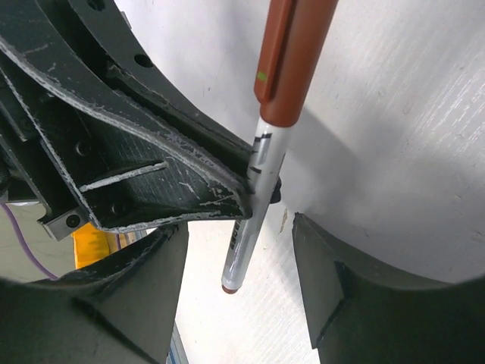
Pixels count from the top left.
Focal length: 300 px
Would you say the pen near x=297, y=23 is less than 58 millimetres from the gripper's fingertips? No
